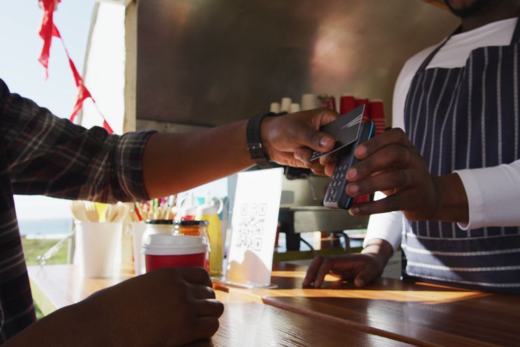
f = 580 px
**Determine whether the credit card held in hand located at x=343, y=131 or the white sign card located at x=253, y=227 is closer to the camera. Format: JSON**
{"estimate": "credit card held in hand"}

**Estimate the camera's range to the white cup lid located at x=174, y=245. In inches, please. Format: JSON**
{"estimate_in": 28.9}

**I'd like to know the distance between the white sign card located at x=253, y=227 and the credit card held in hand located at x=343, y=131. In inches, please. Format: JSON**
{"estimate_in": 10.8}

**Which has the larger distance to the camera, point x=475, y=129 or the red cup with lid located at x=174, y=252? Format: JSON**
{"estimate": "point x=475, y=129"}

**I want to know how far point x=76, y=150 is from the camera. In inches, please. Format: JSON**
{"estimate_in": 34.4}

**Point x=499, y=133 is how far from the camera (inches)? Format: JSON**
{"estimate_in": 36.9}

